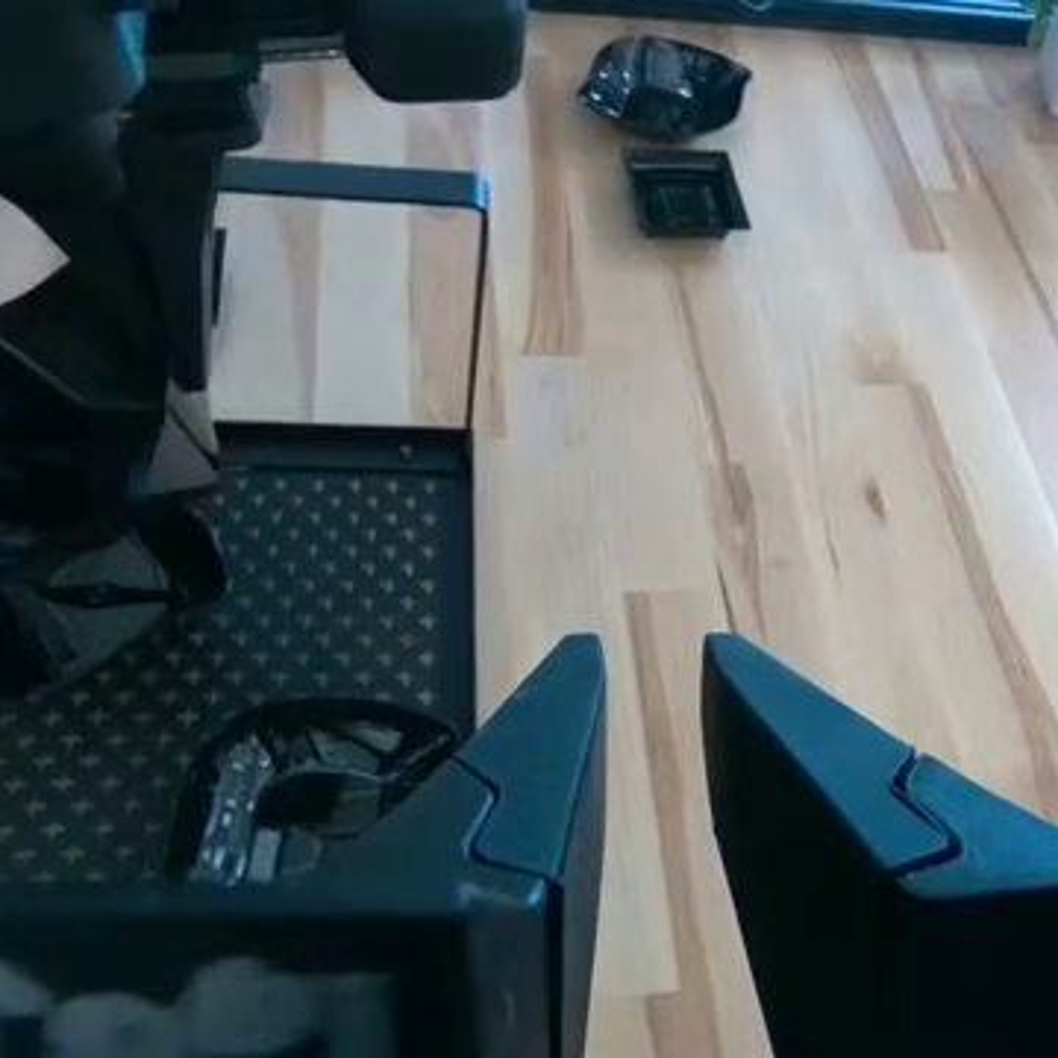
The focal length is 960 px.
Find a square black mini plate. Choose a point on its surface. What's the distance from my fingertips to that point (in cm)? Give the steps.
Where the fingertips would meet: at (678, 687), depth ~ 10.9 cm
Square black mini plate: at (689, 201), depth ~ 52.6 cm
Forward = object depth - fingertip depth = 52.6 - 10.9 = 41.7 cm
Right of the fingertips ~ 4.7 cm
Down from the fingertips ~ -19.7 cm
Total distance = sqrt(forward**2 + right**2 + down**2) = sqrt(41.7**2 + 4.7**2 + (-19.7)**2) = 46.4 cm
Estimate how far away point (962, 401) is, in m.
0.49
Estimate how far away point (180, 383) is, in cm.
25.8
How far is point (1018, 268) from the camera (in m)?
0.55
